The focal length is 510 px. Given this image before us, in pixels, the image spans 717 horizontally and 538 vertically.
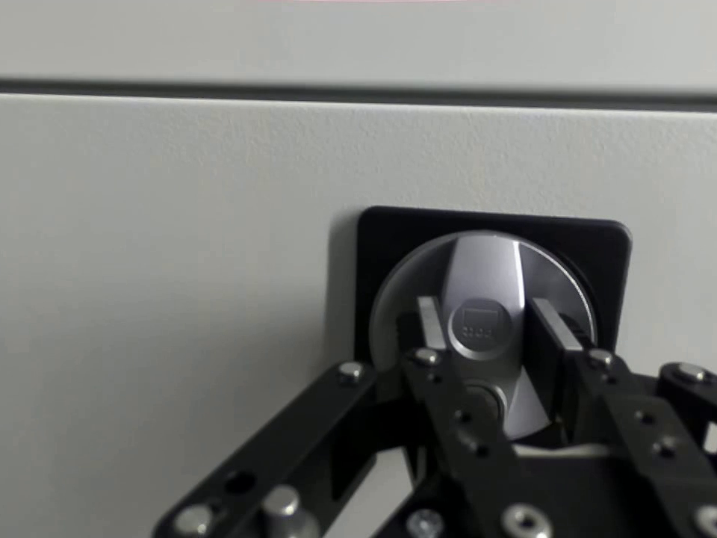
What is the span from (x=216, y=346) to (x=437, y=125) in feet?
0.401

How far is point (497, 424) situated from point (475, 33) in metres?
0.132

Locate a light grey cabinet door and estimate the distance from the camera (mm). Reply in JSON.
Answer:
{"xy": [98, 261], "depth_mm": 215}

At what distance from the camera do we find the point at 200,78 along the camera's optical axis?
19.3 cm

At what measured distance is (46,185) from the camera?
214 mm

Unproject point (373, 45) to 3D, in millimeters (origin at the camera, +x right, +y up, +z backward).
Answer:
(5, 77, -177)

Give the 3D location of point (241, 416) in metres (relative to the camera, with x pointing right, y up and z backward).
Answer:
(-0.048, -0.061, -0.214)

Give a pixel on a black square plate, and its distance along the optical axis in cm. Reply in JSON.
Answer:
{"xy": [389, 225], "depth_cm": 18.1}

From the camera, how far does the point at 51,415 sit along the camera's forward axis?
238mm

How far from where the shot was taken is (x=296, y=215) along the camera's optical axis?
0.629ft

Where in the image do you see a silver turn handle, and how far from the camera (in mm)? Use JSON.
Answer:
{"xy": [484, 261], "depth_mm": 169}

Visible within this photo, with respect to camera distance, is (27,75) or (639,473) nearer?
(639,473)

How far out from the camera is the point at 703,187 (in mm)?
158

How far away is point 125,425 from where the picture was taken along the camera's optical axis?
0.229 meters

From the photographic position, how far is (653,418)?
93 millimetres

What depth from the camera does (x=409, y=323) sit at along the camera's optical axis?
152 mm

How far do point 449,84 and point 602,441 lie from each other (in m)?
0.124

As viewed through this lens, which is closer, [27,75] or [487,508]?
[487,508]

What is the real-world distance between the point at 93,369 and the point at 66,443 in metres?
0.043
